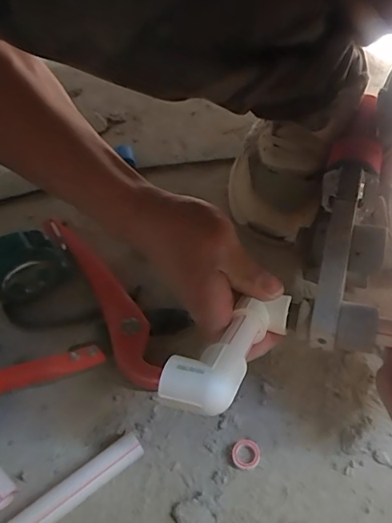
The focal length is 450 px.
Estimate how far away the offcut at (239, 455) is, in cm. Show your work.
Edge pixels: (245, 438), (245, 470)
Physical size: about 2.4 cm
Size in pixels = 470 - 438 = 32 px
Depth = focal length * physical size / size in pixels = 450 * 2.4 / 32 = 33.8 cm
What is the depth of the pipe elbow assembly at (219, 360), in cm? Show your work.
Edge pixels: (283, 295), (193, 413)
Physical size: about 9.6 cm
Size in pixels = sqrt((283 - 193)^2 + (413 - 295)^2) = 148 px
Depth = focal length * physical size / size in pixels = 450 * 9.6 / 148 = 29.2 cm
